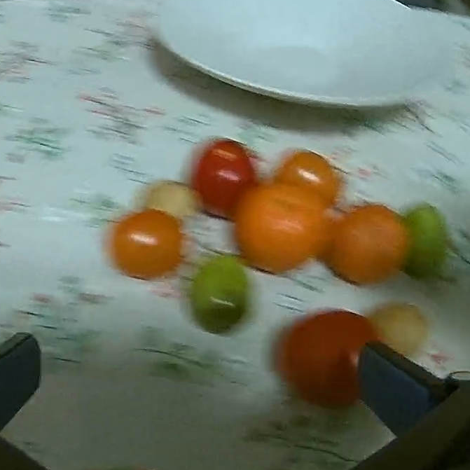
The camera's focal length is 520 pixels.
Vertically in the frame, which direction is the green fruit seen at 219,288 from the white plate seen at 305,38: down or up?
Down
Going by the photo, to move the white plate seen at 305,38 to where the red tomato seen at 223,177 is, would you go right or left?
Left
To reach the white plate seen at 305,38, which way would the green fruit seen at 219,288 need to slide across the image, right or left?
Right
Is the green fruit seen at 219,288 narrow enough to fit in the gripper, which opens to 1.8 inches? Return a boolean.
True
